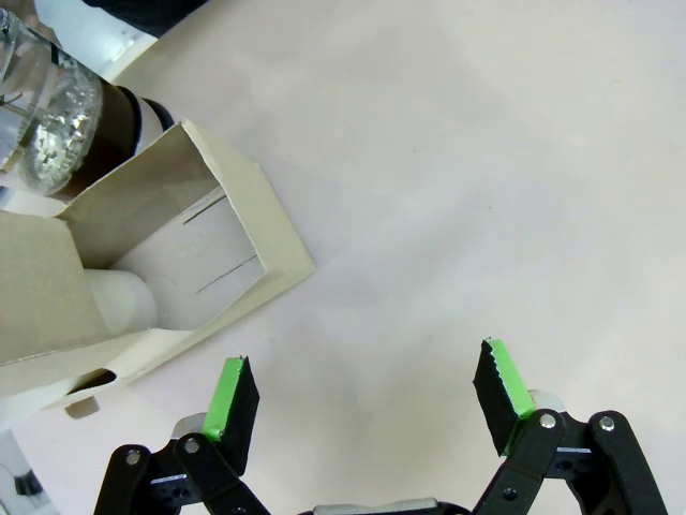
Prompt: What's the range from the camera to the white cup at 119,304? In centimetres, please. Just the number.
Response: 21.7

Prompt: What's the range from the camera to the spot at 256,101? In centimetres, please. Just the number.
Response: 25.4

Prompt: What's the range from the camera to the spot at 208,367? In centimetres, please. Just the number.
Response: 24.8

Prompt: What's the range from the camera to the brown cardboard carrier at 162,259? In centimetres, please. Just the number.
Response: 25.7

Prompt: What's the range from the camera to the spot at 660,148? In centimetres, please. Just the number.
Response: 21.0

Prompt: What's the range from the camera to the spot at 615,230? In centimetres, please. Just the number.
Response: 21.4

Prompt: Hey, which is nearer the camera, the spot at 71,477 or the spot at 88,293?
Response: spot at 88,293

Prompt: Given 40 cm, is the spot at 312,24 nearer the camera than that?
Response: Yes.

